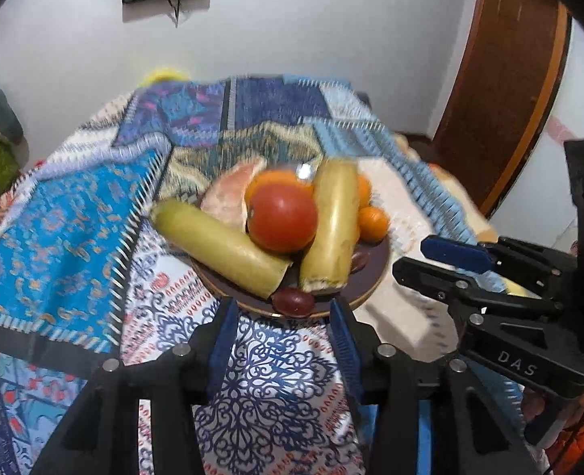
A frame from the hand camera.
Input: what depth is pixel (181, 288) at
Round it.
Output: 0.18 m.
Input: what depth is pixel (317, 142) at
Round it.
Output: 0.38 m.
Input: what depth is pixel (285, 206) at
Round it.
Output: 0.16 m.
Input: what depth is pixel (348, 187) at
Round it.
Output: 0.19 m.
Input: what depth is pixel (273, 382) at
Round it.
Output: 0.15 m.
